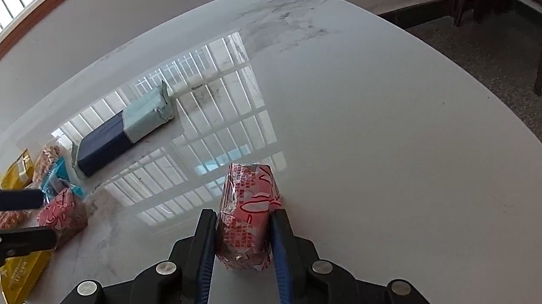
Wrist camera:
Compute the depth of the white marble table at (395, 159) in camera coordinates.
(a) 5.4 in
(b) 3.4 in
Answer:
a
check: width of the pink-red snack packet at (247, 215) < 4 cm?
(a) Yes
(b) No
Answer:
a
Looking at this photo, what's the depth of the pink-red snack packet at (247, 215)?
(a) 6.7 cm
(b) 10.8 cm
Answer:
b
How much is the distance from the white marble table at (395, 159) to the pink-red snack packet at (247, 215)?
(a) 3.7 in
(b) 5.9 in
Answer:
a
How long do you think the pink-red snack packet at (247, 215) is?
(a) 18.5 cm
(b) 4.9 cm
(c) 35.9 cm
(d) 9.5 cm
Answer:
b
